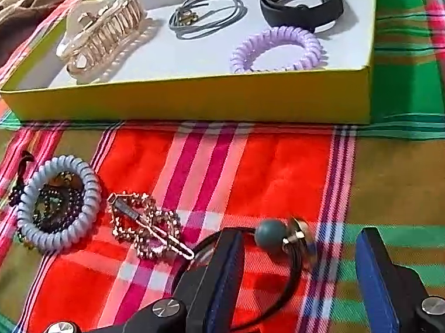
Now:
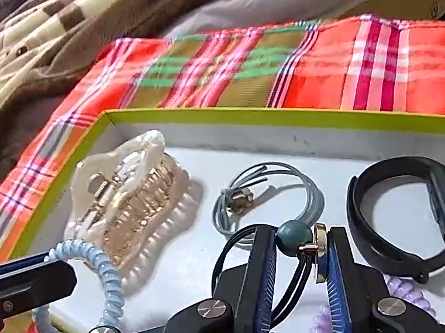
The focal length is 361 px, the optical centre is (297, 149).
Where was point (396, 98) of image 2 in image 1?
out of view
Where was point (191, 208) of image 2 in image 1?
[153, 31]
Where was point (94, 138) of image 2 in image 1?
hidden
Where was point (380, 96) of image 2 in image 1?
out of view
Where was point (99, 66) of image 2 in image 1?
out of view
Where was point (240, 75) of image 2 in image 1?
out of view
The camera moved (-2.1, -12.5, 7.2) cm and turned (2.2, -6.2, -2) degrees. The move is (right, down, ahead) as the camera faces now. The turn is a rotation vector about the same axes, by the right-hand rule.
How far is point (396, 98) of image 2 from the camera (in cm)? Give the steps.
Same point in image 1: out of view, so can't triangulate
Estimated depth ≈ 23.2 cm
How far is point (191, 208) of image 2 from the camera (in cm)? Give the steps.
Same point in image 1: (153, 31)
Lens distortion: too large to triangulate
Estimated depth ≈ 21.1 cm
